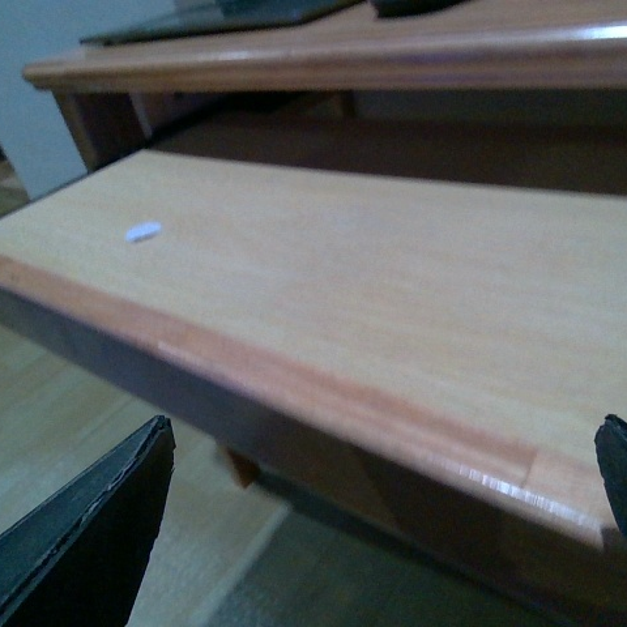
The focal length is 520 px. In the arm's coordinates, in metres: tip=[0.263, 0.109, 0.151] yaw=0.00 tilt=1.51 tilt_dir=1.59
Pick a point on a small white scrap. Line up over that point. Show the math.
Small white scrap: pixel (144, 231)
Spot straight below the gripper: (403, 608)
Offset right in the picture ≈ -0.151 m
Offset up in the picture ≈ 0.254 m
Picture right, in the arm's axes = (cos(yaw), sin(yaw)) = (cos(0.00), sin(0.00)) = (1.000, 0.000)
Picture up, in the arm's axes = (-sin(yaw), cos(yaw)) = (0.000, 1.000)
Move = offset right · picture right + offset up · picture up = -0.151 · (1.000, 0.000) + 0.254 · (0.000, 1.000) = (-0.151, 0.254) m
Goal = tip + move = (0.263, 0.109) + (-0.151, 0.254) = (0.112, 0.363) m
Distance to move = √((-0.151)² + 0.254²) = 0.295 m
Lined up already (within 0.02 m)? 0.295 ≥ 0.02, so no
